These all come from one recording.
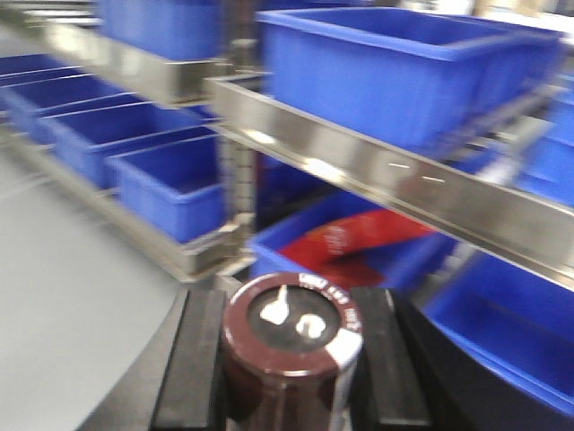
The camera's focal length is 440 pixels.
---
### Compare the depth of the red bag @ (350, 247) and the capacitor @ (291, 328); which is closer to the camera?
the capacitor

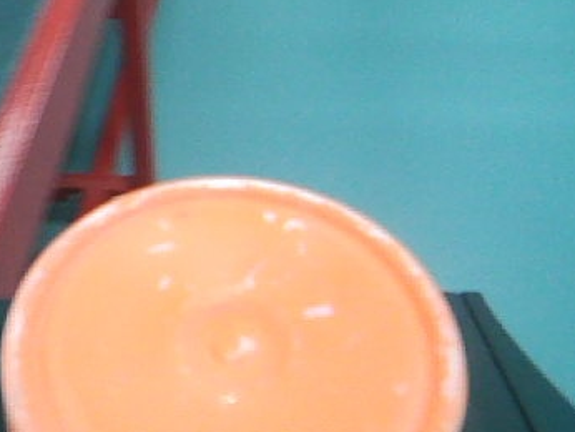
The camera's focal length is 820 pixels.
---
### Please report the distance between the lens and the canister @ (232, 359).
9.0 centimetres

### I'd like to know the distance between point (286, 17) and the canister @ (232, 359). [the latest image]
203.3 centimetres

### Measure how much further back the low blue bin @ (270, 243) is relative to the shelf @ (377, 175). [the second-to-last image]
39.0 centimetres

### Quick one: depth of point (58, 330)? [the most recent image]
9.1 centimetres

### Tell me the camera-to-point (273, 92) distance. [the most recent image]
185.0 centimetres

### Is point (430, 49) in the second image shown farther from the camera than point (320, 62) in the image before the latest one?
yep

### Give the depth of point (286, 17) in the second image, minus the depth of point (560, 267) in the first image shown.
147.8 centimetres

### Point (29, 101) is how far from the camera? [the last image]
53.6 centimetres

